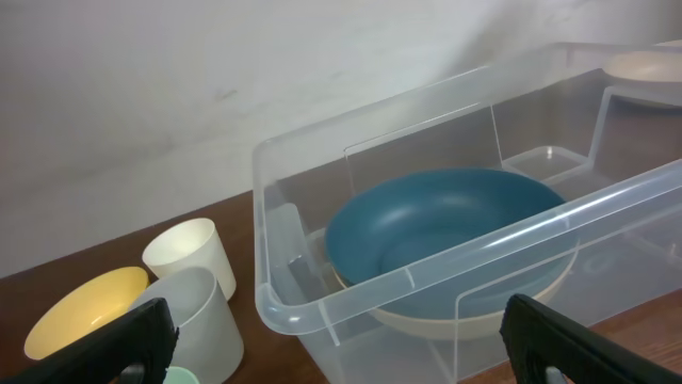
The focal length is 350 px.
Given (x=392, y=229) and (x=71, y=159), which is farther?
(x=71, y=159)

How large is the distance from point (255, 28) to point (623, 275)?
528mm

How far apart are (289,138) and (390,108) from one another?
12.0cm

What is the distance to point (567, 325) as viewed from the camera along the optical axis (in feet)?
0.24

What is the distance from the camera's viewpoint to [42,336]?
34.9 cm

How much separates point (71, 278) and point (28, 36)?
0.35 meters

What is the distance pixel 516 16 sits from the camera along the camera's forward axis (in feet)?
1.96

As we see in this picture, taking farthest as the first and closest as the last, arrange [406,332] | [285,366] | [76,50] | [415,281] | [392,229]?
[76,50], [392,229], [285,366], [406,332], [415,281]

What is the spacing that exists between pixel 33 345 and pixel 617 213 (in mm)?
498

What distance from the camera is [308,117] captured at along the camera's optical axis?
59.2cm

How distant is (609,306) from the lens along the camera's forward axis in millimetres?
248

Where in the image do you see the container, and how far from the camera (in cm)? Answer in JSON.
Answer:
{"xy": [481, 251], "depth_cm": 16.2}

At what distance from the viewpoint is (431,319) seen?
0.19 metres

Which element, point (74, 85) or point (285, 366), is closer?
point (285, 366)

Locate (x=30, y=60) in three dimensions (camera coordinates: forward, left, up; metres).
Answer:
(0.481, 0.438, 0.186)

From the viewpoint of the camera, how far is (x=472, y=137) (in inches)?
17.12

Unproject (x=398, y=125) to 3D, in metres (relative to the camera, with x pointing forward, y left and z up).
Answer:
(0.406, -0.065, 0.079)

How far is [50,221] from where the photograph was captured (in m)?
0.57
